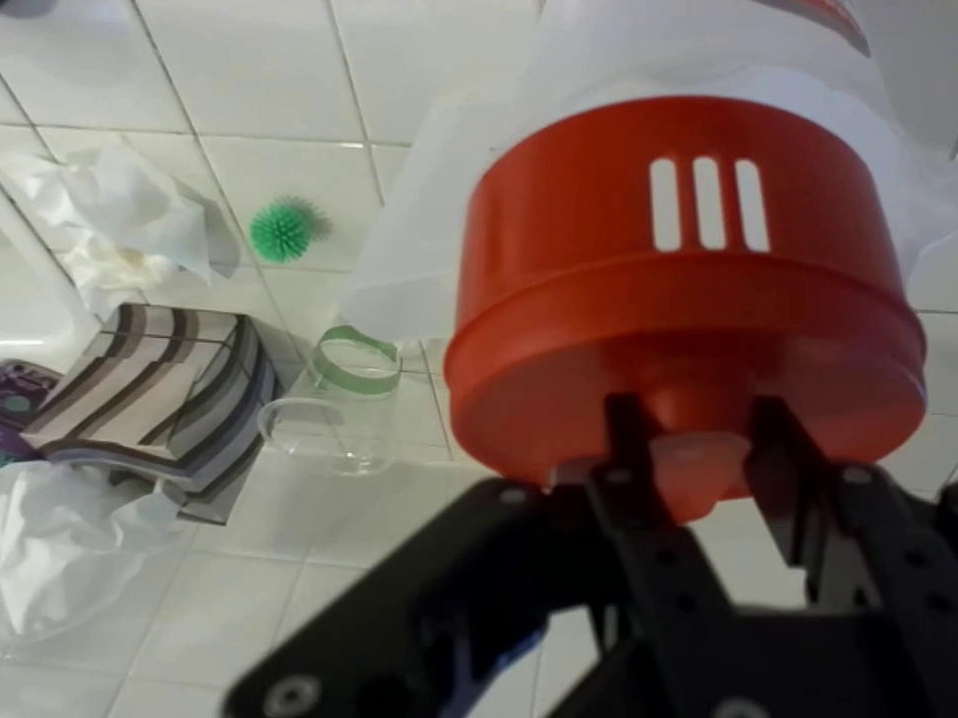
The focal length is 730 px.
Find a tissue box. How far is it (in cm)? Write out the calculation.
Position in the image: (149, 412)
Opposite edges: (129, 471), (195, 310)
Span in pixels = √((195 − 129)² + (471 − 310)²) = 174 px
Real span ≈ 13.4 cm
Depth = focal length × real span / span in pixels = 730 × 13.4 / 174 = 56.2 cm
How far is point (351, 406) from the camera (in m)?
0.554
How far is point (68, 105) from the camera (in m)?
0.456
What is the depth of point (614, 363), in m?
0.146
